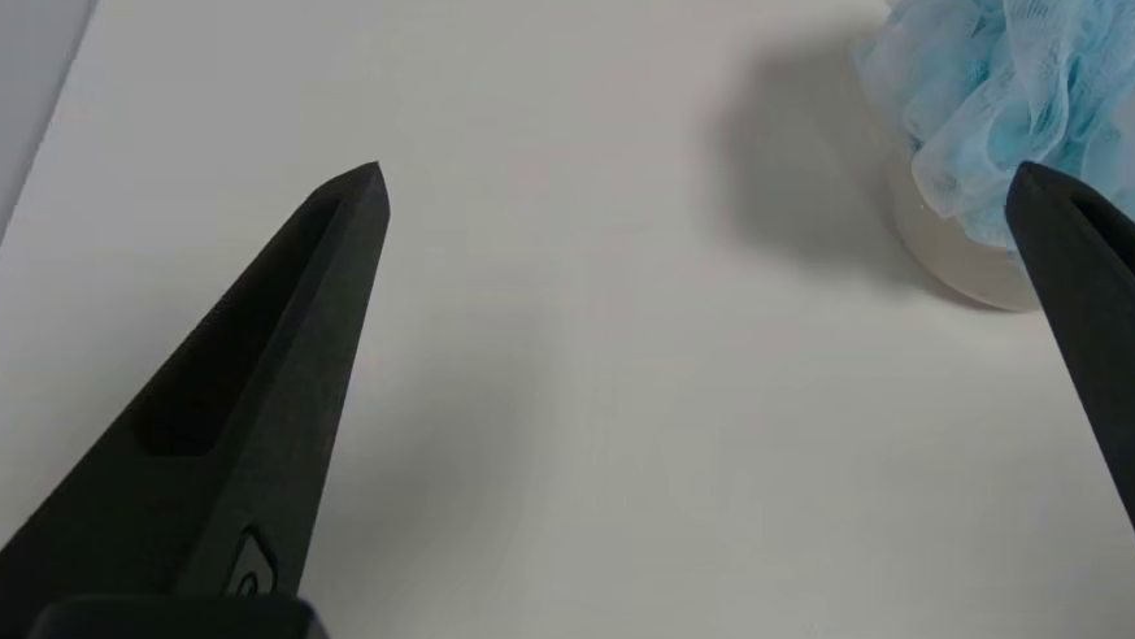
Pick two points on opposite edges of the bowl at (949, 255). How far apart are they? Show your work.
Actual span ~ 8.3 cm
Opposite edges: (884, 171), (1015, 312)
Apparent span = sqrt((1015 - 884)**2 + (312 - 171)**2) = 192 px
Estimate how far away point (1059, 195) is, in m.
0.11
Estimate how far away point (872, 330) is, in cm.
34.0
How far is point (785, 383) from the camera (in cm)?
33.0
